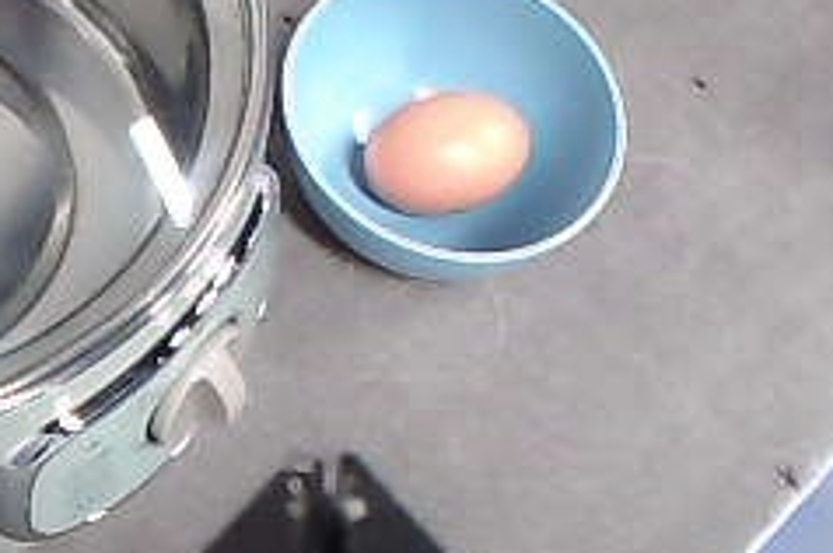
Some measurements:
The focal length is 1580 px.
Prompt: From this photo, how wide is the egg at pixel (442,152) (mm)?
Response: 57 millimetres

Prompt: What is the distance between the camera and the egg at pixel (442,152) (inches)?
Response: 21 inches

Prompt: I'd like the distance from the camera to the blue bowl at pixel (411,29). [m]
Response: 0.58 metres

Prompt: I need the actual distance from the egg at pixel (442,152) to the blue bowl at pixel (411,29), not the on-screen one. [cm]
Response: 6 centimetres

